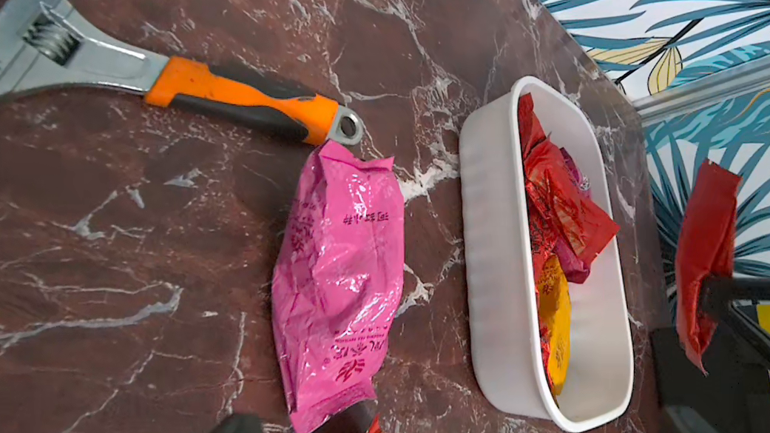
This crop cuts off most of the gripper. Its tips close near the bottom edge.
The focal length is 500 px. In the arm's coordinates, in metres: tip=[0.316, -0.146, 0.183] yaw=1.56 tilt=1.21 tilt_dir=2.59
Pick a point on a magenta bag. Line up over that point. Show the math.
Magenta bag: pixel (338, 275)
Spot straight below the gripper: (93, 423)
Offset right in the picture ≈ 0.074 m
Offset up in the picture ≈ 0.060 m
Picture right, in the arm's axes = (cos(yaw), sin(yaw)) = (cos(1.56), sin(1.56)) = (0.011, 1.000)
Picture up, in the arm's axes = (-sin(yaw), cos(yaw)) = (-1.000, 0.011)
Move = offset right × picture right + offset up × picture up = 0.074 × (0.011, 1.000) + 0.060 × (-1.000, 0.011) = (-0.059, 0.075) m
New position = tip + move = (0.316, -0.146) + (-0.059, 0.075) = (0.257, -0.071) m
Length of the move = √((-0.059)² + 0.075²) = 0.095 m
Already lined up (within 0.02 m)? 0.095 ≥ 0.02, so no
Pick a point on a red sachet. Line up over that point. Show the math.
Red sachet: pixel (708, 226)
Spot straight below the gripper: (93, 423)
Offset right in the picture ≈ 0.214 m
Offset up in the picture ≈ 0.090 m
Picture right, in the arm's axes = (cos(yaw), sin(yaw)) = (cos(1.56), sin(1.56)) = (0.011, 1.000)
Picture up, in the arm's axes = (-sin(yaw), cos(yaw)) = (-1.000, 0.011)
Move = offset right × picture right + offset up × picture up = 0.214 × (0.011, 1.000) + 0.090 × (-1.000, 0.011) = (-0.088, 0.215) m
New position = tip + move = (0.316, -0.146) + (-0.088, 0.215) = (0.228, 0.069) m
Length of the move = √((-0.088)² + 0.215²) = 0.232 m
Already lined up (within 0.02 m)? 0.232 ≥ 0.02, so no
